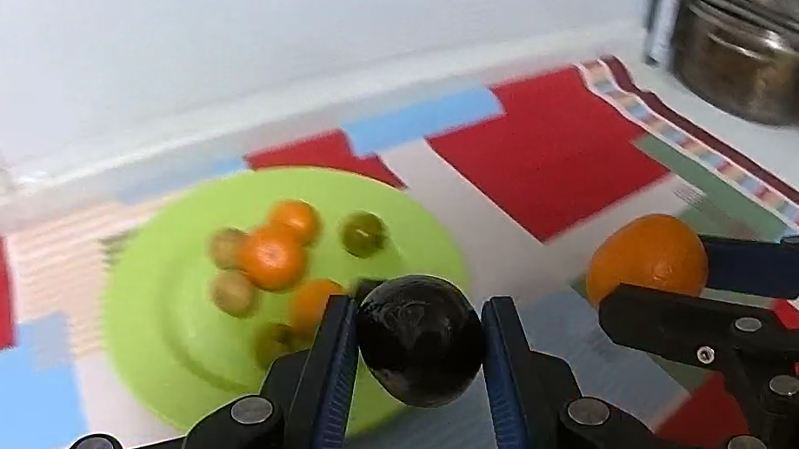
**Sweeping your eyes across the image from left to right, which do you reach first, the dark round fruit located at 417,329 or the stray orange fruit located at 654,251?**
the dark round fruit

**If the two vertical halves of the frame changed places, would the stray orange fruit located at 654,251 be found to the right of the centre line?**
no

**Tapping the green plate located at 186,356 on its left edge sends it which way, toward the centre or away from the centre of the image?**
toward the centre

